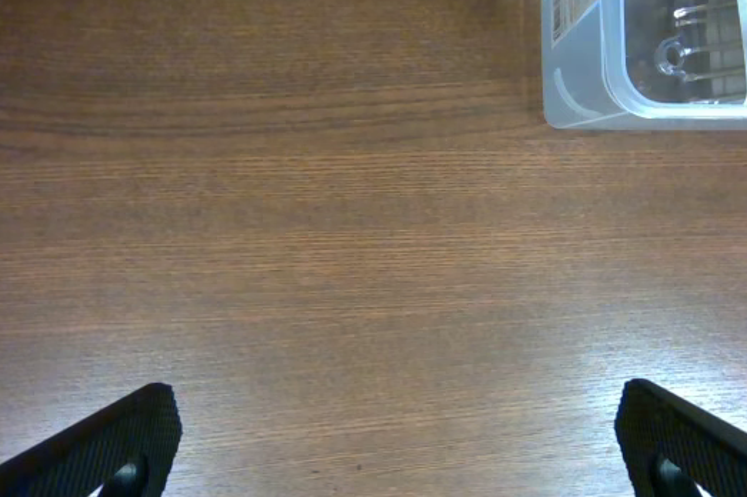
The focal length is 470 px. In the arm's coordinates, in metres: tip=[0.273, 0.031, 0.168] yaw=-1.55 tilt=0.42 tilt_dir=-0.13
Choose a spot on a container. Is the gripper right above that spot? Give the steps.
Container: at (610, 90)
Where the gripper would land: (379, 286)
Gap right in the image ≈ 0.091 m
Gap up in the image ≈ 0.091 m
Image right, in the arm's axes = (cos(yaw), sin(yaw)) = (cos(-1.55), sin(-1.55)) = (0.021, -1.000)
Image up, in the arm's axes = (-sin(yaw), cos(yaw)) = (1.000, 0.021)
Move = gap right · image right + gap up · image up = 0.091 · (0.021, -1.000) + 0.091 · (1.000, 0.021) = (0.093, -0.089) m
Target = tip + move = (0.273, 0.031) + (0.093, -0.089) = (0.366, -0.058) m
Distance to move = √(0.093² + (-0.089)²) = 0.129 m
Lined up (within 0.02 m)? 0.129 ≥ 0.02, so no
